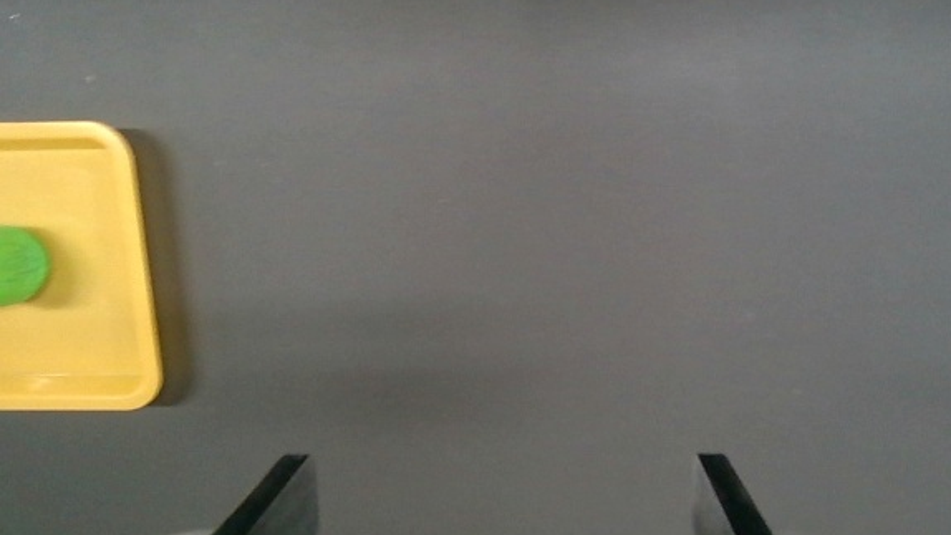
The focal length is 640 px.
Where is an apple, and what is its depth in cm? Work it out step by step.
Location: (20, 265)
Opposite edges: (25, 229), (25, 302)
Apparent size = 302 - 229 = 73 px
Real size ≈ 6.7 cm
Distance = focal length * real size / apparent size = 640 * 6.7 / 73 = 58.7 cm
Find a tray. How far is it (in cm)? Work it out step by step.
Location: (139, 347)
Opposite edges: (82, 121), (82, 409)
Apparent size = 409 - 121 = 288 px
Real size ≈ 27.1 cm
Distance = focal length * real size / apparent size = 640 * 27.1 / 288 = 60.2 cm
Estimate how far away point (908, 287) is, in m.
0.560
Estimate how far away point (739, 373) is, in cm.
58.2
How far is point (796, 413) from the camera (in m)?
0.586
